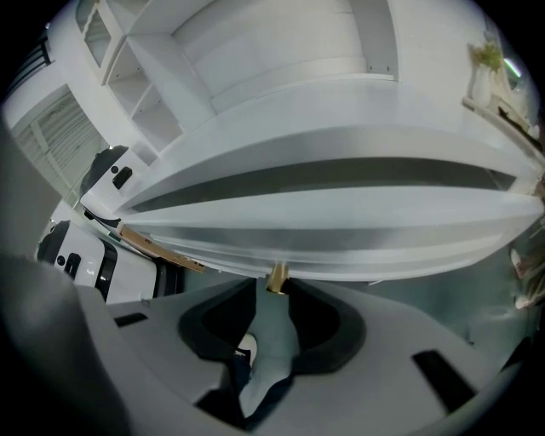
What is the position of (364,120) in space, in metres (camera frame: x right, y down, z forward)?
(0.038, -0.039, 0.038)

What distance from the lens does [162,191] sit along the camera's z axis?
110 mm

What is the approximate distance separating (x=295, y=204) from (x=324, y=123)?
3.9 centimetres

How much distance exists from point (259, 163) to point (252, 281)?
0.262 ft

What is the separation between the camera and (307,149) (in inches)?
1.99

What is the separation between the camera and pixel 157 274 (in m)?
0.806

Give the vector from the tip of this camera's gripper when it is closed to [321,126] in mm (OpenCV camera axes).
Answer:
(27, -90, -63)

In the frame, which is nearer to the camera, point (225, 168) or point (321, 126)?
point (321, 126)

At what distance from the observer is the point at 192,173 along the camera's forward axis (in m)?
0.076

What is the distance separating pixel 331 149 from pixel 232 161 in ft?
0.160

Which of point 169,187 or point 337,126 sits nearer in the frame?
point 337,126

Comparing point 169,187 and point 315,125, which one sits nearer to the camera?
point 315,125

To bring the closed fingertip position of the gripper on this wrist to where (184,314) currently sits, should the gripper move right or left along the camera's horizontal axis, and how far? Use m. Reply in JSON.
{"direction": "left", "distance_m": 0.032}

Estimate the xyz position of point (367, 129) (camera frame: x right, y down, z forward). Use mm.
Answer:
(37, -34, 37)

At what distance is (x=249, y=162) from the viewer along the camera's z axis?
62 mm

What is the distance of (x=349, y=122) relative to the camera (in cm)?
4.0

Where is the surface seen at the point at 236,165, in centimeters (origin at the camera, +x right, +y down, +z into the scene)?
(-1.9, -2.8, 6.5)

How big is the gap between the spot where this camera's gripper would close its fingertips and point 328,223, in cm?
7.8

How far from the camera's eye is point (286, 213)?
6.3 cm

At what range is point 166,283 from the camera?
799mm

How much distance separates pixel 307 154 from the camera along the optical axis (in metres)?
0.057

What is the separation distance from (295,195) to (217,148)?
5.3cm

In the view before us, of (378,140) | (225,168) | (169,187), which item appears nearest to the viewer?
(378,140)

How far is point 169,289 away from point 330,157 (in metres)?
1.298

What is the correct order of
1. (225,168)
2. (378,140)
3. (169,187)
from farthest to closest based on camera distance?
(169,187) → (225,168) → (378,140)
